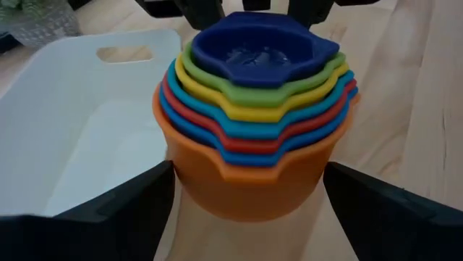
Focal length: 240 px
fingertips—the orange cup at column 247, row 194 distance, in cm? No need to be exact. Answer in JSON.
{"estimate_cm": 3}
